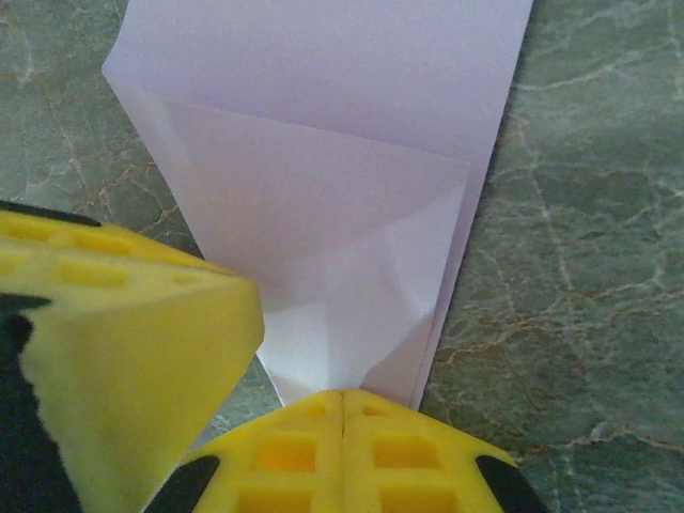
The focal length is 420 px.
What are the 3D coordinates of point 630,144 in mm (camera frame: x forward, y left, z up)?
(65, -44, 17)

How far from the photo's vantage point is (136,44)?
0.370 ft

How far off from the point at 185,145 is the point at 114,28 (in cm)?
4.3

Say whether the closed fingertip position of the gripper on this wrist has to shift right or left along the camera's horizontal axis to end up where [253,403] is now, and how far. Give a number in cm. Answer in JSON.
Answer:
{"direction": "left", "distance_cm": 2.4}

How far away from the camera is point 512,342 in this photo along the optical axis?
0.251ft

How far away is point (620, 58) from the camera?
64 mm

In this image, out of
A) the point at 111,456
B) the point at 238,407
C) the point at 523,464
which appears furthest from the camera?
the point at 238,407

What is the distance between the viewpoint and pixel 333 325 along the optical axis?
9.2cm

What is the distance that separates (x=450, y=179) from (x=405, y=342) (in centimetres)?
3.4

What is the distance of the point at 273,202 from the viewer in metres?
0.096

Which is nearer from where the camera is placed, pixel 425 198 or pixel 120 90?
pixel 425 198

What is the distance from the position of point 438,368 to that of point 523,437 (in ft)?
0.064

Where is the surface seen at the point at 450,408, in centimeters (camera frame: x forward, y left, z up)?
(8.3, -2.1, -3.1)

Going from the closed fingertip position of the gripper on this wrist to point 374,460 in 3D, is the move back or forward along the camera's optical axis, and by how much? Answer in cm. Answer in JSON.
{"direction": "back", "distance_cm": 3.0}

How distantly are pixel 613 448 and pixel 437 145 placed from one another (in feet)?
0.200

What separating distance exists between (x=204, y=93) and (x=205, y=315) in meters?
0.063

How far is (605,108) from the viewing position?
6.6 cm

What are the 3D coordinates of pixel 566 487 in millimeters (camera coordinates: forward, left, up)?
(75, -40, -42)

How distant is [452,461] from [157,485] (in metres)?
0.044

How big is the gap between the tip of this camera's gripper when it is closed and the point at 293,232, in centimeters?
4.2

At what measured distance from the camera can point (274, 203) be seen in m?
0.096

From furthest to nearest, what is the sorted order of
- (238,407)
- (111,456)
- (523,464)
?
(238,407) > (523,464) > (111,456)

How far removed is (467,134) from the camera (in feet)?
0.248

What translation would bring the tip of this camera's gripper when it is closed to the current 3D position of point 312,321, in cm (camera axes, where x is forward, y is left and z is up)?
(0.1, 0.8, 2.0)

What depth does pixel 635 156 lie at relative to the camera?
65mm

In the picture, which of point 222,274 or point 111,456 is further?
point 222,274
